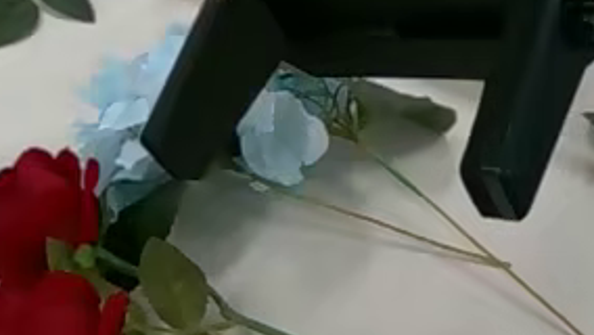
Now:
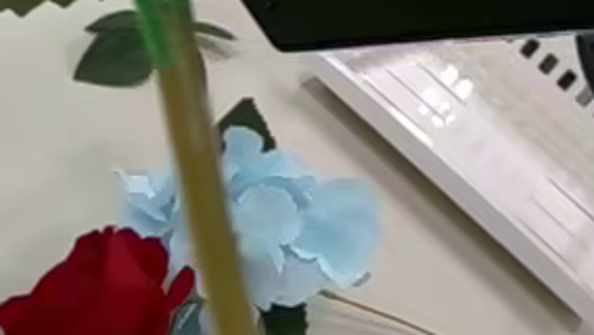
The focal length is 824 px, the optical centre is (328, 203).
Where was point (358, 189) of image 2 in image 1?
hidden
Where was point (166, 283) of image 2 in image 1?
[82, 180]
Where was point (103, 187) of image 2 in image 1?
[27, 130]
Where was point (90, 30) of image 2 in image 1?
out of view
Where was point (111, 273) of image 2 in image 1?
[26, 186]
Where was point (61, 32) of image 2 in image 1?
out of view
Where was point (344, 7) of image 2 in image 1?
moved
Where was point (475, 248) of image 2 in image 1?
hidden
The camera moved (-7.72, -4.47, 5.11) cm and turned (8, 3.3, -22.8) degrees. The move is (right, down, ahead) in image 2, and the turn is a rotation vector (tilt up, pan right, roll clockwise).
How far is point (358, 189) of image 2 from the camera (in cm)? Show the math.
Match in image 1: hidden, so can't triangulate
Depth ≈ 42.0 cm
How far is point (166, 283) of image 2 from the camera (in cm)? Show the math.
Match in image 1: (82, 180)
Lens distortion: small
Corrected for the turn = (82, 180) rotated by (-8, -3.3, 22.8) degrees = (37, 188)
Shift in x = 37 − 166 = -129 px
Pixels from centre = 37 − 328 = -291 px
Depth = (focal length × move right − pixels from centre × move ahead) ÷ shift = (824 × (-7.72) − (-291) × 5.11) ÷ (-129) = (-6361.28 − (-1487.01)) ÷ (-129) = -4874.27 ÷ (-129) = 37.8 cm
